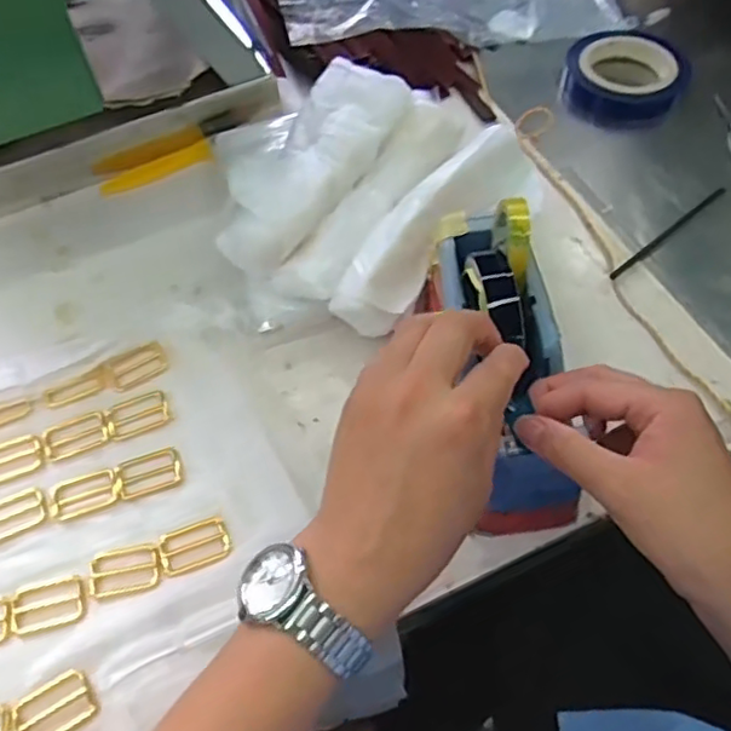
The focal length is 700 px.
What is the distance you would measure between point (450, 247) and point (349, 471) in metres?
0.194

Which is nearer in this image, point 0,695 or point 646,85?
point 0,695

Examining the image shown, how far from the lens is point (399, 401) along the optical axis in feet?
1.101

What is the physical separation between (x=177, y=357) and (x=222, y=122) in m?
0.271

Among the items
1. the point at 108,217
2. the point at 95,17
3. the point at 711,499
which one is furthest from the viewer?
the point at 95,17

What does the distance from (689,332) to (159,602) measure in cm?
41.7

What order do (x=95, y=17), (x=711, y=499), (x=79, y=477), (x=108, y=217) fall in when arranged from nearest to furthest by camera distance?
(x=711, y=499) → (x=79, y=477) → (x=108, y=217) → (x=95, y=17)

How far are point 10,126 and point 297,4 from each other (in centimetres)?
34.3

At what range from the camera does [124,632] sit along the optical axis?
42.7 centimetres

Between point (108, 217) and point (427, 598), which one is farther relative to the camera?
point (108, 217)

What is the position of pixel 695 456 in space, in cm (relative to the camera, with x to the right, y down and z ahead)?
(15.9, 4.4, 33.6)

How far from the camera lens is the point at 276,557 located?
0.343 metres

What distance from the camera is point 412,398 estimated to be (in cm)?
33.2

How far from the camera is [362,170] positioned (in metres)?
0.562

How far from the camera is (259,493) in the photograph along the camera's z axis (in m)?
0.462

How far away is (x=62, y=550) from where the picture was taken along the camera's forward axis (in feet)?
1.520

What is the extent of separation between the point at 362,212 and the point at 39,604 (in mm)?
354

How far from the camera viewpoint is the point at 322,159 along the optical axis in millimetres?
547

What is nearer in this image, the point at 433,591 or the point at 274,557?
the point at 274,557

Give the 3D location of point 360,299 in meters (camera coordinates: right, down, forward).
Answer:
(-0.004, -0.047, 0.494)

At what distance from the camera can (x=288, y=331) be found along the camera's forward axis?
0.535 metres

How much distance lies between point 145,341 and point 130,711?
262 millimetres

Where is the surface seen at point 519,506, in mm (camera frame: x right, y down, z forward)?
(94, 86, 427)
